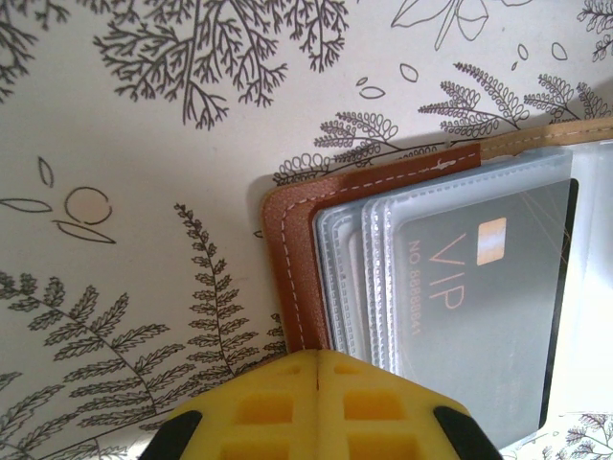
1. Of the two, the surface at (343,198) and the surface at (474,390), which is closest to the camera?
I'd say the surface at (343,198).
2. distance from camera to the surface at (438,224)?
Around 8.4cm.
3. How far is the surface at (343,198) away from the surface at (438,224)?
Approximately 2.3cm.
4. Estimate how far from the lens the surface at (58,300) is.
That's 7.1cm.
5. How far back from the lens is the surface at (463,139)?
I'd estimate 9.5cm.
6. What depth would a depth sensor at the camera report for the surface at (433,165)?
Somewhere near 8.8cm.
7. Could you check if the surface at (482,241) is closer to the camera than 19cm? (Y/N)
Y
